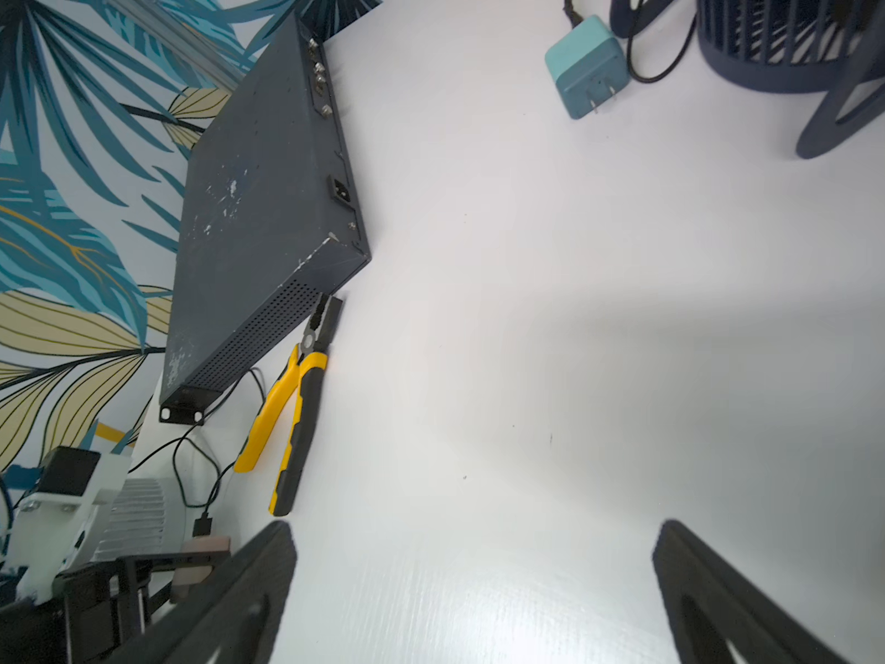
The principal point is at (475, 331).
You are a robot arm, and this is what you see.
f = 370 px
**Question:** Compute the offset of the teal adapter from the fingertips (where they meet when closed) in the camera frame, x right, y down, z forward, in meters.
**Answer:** [0.071, -0.208, 0.139]

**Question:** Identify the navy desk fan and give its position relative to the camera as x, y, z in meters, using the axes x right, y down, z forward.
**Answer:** [0.149, -0.129, 0.183]

